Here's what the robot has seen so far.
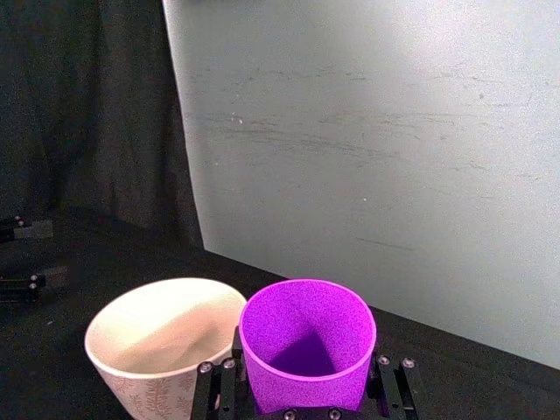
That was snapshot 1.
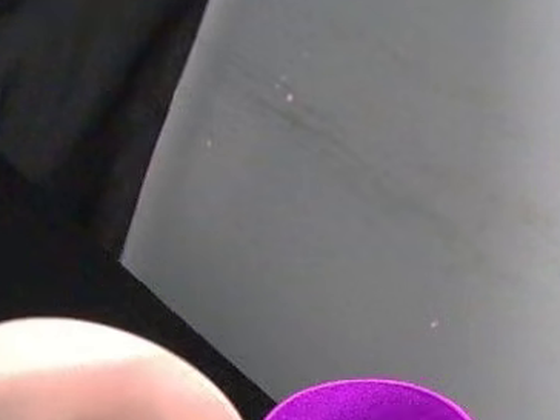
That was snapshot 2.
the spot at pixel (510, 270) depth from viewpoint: 66.2 centimeters
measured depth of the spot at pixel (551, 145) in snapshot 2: 64.8 centimeters
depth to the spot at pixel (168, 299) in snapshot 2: 93.0 centimeters
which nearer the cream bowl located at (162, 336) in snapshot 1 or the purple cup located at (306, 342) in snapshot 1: the purple cup
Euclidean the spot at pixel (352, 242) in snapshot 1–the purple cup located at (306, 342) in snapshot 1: 62.8 centimeters
